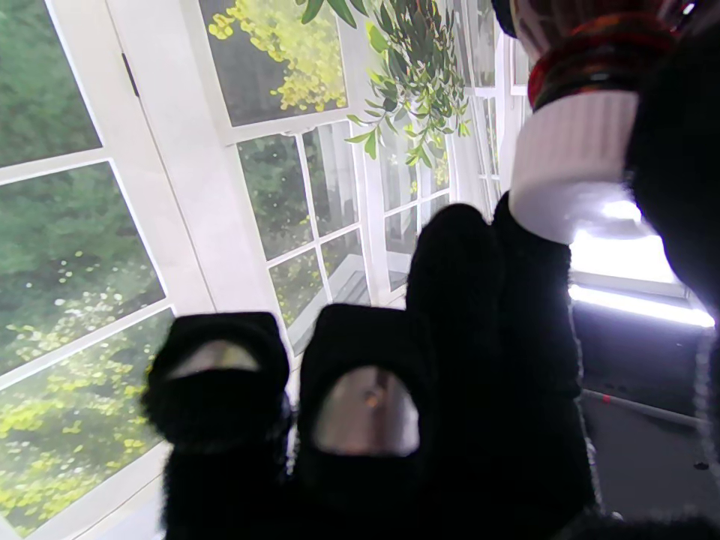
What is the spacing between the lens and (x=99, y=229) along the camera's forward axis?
1.410 feet

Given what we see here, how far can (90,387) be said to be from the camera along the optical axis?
0.46 meters

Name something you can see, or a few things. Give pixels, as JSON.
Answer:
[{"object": "cap", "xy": [574, 164]}, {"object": "forefingers", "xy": [455, 301]}]

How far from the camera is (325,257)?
2.234 ft

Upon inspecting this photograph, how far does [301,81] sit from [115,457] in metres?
0.51

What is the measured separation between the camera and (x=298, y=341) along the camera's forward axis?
67.9 cm

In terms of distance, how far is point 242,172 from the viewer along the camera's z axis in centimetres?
52.6

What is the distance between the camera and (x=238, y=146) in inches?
20.23

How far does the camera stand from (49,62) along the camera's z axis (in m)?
0.37

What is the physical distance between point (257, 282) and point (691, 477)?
2.72m

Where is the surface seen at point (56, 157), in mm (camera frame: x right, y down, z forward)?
(-268, -100, 392)

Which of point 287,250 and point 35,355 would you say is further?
point 287,250

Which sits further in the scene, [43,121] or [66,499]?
[66,499]

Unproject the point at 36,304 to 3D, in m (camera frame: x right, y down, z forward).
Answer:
(-0.295, 0.032, 0.408)

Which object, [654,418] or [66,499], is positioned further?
[654,418]

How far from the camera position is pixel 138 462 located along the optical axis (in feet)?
1.72

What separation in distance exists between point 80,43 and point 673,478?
2946 millimetres

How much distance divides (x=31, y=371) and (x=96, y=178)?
0.19 metres
